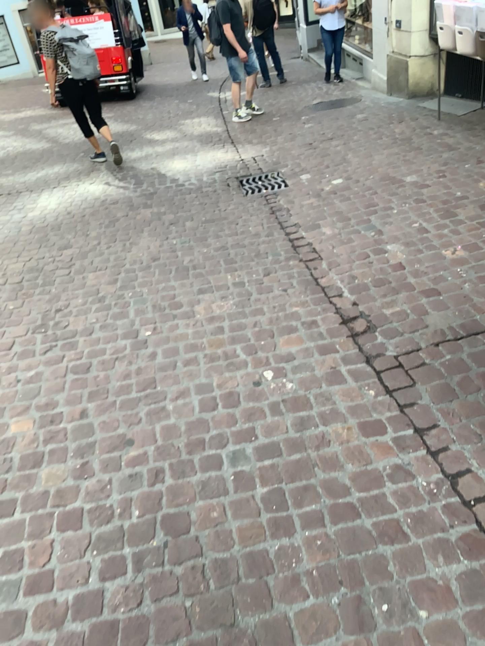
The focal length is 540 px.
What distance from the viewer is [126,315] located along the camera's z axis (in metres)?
2.85

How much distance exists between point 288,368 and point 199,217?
1.96m

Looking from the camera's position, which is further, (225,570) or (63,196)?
(63,196)

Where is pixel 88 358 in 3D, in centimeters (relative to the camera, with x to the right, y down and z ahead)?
(-72, 20, 255)

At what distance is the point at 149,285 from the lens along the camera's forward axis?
3115mm

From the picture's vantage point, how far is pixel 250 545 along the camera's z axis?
5.30 ft

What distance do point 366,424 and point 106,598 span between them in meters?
1.04

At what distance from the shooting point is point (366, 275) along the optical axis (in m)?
2.92

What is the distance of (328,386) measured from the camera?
220 centimetres

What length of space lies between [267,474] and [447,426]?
66 centimetres

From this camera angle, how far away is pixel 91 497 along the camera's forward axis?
1837 millimetres

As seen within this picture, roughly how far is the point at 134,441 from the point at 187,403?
27 cm

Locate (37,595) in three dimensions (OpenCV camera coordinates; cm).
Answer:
(-59, 81, 156)

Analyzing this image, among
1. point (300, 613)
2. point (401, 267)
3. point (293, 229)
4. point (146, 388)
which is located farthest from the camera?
point (293, 229)

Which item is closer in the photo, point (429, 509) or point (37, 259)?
point (429, 509)

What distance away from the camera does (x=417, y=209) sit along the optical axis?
137 inches

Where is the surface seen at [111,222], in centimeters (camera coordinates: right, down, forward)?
(-98, -71, 406)

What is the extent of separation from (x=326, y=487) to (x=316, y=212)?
238cm

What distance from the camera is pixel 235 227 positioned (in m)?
3.73

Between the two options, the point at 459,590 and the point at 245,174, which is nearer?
the point at 459,590

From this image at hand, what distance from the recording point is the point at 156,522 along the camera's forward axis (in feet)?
5.65

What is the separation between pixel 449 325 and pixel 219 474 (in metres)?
1.23

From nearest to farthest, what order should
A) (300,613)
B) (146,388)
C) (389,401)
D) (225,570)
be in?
1. (300,613)
2. (225,570)
3. (389,401)
4. (146,388)
